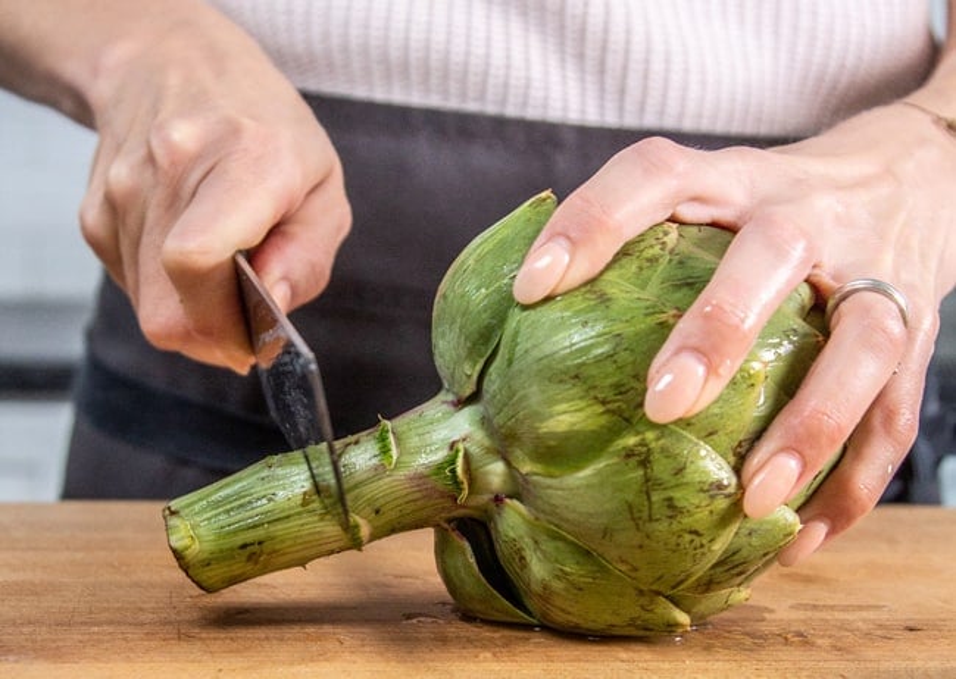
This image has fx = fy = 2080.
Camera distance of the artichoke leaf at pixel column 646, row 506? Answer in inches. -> Estimated at 19.6 inches.
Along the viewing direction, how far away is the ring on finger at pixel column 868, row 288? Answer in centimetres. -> I'd estimate 55.7 centimetres.
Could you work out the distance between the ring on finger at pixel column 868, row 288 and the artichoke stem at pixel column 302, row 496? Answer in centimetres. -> About 16.1 centimetres.
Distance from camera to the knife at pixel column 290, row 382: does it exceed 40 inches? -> No
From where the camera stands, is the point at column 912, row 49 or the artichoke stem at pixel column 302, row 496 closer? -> That's the artichoke stem at pixel column 302, row 496.
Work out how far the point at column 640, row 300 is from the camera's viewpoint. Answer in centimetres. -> About 51.3 centimetres from the camera.
